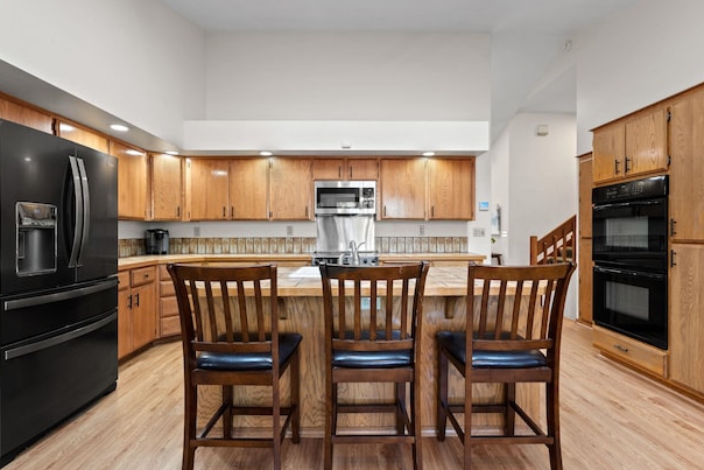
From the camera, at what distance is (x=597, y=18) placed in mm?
3986

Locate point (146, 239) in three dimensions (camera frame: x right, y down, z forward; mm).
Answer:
(-2555, 58, 4693)

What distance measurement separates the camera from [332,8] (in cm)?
414

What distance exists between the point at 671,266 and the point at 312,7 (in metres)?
4.14

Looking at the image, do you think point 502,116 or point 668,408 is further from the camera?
point 502,116

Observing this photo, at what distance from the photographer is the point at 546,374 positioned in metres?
1.66

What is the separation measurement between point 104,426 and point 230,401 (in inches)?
37.8

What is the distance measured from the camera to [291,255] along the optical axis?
179 inches

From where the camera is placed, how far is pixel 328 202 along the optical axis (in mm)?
4663

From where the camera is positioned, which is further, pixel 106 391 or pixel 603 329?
pixel 603 329

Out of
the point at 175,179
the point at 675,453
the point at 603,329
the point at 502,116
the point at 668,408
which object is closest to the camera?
the point at 675,453

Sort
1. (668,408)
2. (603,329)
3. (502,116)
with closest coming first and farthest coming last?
(668,408)
(603,329)
(502,116)

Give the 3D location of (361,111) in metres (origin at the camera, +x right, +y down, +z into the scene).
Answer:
(0.13, -1.59, 4.82)

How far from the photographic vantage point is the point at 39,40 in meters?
2.43

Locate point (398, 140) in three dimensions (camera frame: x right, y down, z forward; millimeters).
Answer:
(546, -1119, 4437)

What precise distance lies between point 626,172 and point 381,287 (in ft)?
8.76

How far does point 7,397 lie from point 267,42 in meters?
4.39

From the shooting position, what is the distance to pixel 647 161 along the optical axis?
9.76ft

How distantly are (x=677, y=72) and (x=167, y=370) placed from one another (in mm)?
4905

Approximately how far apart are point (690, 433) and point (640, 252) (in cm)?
137

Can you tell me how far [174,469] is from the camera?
1.94m

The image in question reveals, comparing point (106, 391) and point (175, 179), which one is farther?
point (175, 179)

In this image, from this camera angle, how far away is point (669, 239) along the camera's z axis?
109 inches
